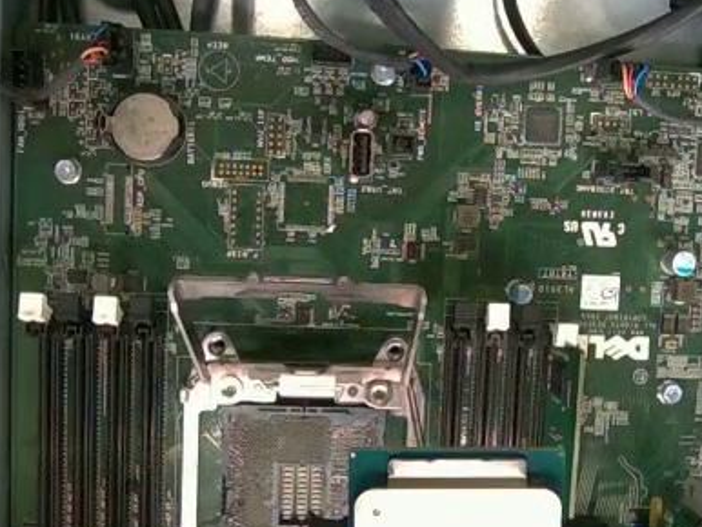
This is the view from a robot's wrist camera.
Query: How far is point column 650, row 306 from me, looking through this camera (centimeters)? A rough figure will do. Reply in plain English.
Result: 23 cm or so.
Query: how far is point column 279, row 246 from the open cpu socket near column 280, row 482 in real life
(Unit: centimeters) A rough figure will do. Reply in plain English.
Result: I get 8 cm.
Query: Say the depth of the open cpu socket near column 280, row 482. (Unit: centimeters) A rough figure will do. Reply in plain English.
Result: Roughly 23 cm from the viewpoint.
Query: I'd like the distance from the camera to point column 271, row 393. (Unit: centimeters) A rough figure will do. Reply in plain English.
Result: It's 23 cm away.
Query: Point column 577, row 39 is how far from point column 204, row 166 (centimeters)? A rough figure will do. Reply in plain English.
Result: My estimate is 13 cm.
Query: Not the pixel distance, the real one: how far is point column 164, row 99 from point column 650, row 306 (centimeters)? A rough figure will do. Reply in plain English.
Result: Looks like 17 cm.
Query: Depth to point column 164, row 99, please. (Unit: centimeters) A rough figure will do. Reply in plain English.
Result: Approximately 22 cm.
